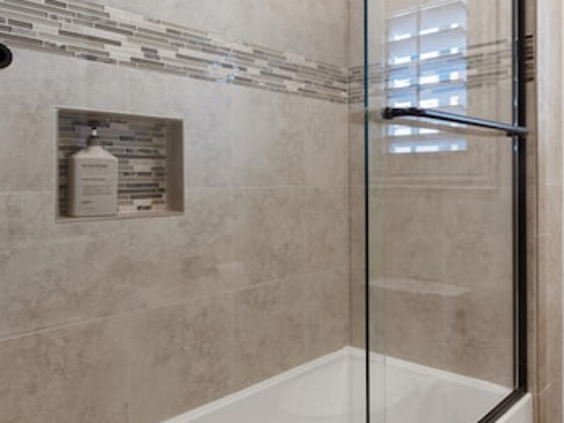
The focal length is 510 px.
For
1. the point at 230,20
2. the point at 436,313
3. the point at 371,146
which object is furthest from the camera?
the point at 230,20

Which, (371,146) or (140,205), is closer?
(371,146)

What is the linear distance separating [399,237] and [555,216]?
30.7 inches

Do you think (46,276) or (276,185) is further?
(276,185)

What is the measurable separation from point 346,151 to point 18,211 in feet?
2.79

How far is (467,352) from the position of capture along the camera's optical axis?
140cm

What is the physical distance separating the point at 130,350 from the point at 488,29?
1.33m

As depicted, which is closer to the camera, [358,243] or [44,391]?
[358,243]

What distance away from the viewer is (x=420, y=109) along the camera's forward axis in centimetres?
115

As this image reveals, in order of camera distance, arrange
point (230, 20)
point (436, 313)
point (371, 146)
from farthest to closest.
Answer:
point (230, 20)
point (436, 313)
point (371, 146)

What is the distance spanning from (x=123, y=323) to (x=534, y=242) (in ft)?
3.97

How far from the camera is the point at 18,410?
1296 mm

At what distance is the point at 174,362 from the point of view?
5.03 ft

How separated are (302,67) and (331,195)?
0.46 m

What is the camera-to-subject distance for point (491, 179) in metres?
1.43

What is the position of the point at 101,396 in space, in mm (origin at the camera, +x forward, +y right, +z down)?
(1416, -435, 454)

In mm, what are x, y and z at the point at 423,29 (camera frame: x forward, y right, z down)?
(1160, 343, -440)

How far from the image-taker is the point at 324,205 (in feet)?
5.62

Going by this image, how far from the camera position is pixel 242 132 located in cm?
162

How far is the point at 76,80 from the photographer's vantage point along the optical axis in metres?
1.30

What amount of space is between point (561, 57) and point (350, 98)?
0.85 meters

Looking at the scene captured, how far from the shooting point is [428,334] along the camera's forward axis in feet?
4.17

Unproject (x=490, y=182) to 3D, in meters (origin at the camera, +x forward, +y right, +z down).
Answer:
(1.42, 0.62, -0.08)
